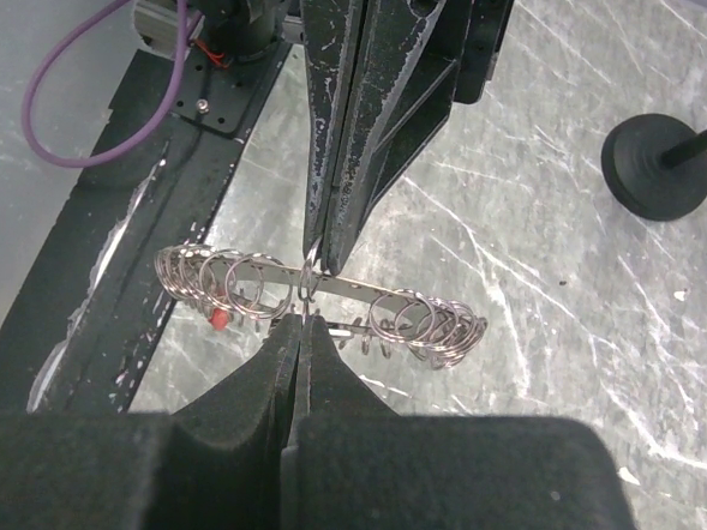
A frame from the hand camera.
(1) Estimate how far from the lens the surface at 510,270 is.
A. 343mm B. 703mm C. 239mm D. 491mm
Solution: D
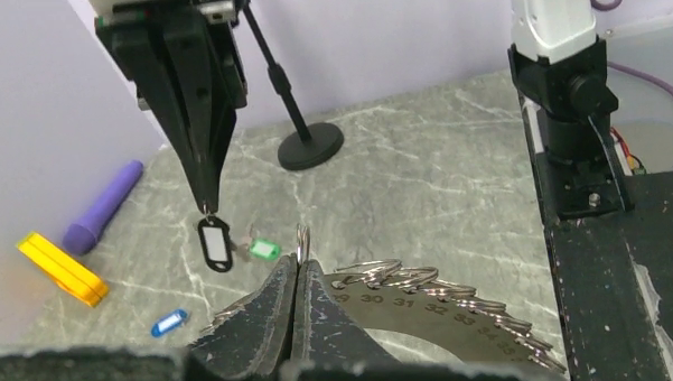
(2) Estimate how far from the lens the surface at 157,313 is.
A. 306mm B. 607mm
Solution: B
